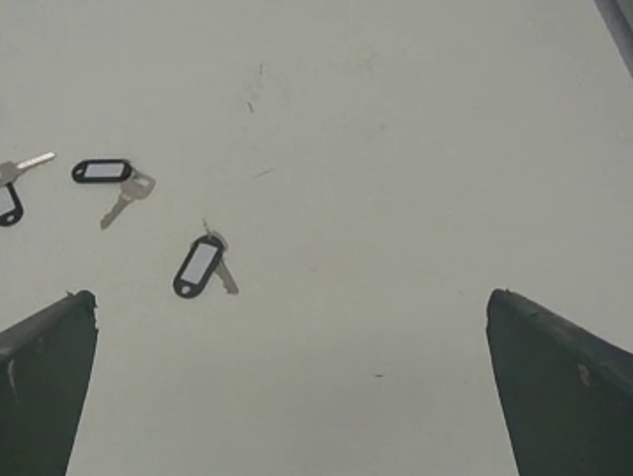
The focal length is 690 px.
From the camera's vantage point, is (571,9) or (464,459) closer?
(464,459)

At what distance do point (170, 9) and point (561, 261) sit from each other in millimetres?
402

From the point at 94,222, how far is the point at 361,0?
0.971 ft

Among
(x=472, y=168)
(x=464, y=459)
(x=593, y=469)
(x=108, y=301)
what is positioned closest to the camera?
(x=593, y=469)

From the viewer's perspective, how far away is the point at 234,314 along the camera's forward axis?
0.443 metres

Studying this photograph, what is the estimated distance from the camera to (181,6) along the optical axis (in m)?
0.617

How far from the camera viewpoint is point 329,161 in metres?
0.503

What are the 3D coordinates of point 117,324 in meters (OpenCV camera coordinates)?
(-0.130, 0.056, 0.448)

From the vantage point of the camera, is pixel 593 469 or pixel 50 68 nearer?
pixel 593 469

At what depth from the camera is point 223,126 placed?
0.533 metres

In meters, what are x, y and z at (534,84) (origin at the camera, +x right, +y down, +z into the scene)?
(0.165, -0.117, 0.525)

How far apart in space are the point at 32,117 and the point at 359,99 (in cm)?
26.8

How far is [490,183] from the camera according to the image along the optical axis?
47.9 cm

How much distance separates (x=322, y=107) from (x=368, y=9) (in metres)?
0.117

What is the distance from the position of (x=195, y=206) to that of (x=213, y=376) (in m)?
0.131

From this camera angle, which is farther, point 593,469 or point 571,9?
point 571,9

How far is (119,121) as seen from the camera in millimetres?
546

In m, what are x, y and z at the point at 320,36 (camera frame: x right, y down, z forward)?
(0.003, -0.170, 0.577)

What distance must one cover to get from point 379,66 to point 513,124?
0.385 feet

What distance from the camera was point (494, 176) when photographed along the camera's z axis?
481 millimetres

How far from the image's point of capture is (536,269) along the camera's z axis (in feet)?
1.444

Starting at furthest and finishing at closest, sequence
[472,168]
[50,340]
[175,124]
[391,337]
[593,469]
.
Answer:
1. [175,124]
2. [472,168]
3. [391,337]
4. [50,340]
5. [593,469]

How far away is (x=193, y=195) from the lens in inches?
19.63
